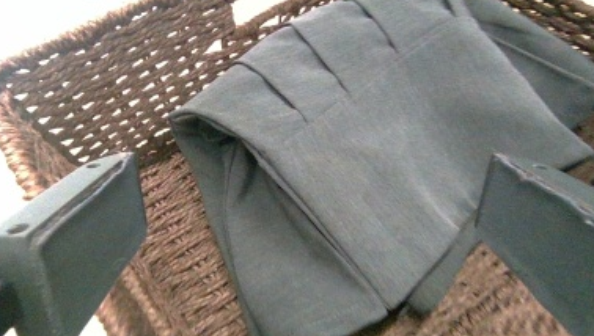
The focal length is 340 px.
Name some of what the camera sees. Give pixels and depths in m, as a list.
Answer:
- cloth (365, 162): 0.222 m

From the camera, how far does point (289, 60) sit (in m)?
0.238

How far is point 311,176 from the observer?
0.651 feet

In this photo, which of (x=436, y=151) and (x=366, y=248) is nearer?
(x=366, y=248)

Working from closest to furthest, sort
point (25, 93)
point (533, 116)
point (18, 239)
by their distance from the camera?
1. point (18, 239)
2. point (25, 93)
3. point (533, 116)

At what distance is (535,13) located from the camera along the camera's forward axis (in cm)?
29.5

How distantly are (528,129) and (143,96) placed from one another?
0.865 feet

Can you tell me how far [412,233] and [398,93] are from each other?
3.92 inches

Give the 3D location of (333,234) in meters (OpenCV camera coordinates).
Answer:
(0.021, 0.038, 0.192)

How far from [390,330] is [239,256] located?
0.104 m

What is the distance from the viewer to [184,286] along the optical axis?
231 millimetres

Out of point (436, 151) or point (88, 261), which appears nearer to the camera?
point (88, 261)

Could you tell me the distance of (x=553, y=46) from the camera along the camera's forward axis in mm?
261

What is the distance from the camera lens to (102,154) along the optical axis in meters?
0.245

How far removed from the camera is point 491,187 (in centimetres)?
8.7

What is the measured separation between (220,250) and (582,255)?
0.195 m

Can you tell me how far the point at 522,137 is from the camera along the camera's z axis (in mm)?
230

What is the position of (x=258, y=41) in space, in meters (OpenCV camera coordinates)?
(-0.030, -0.098, 0.265)
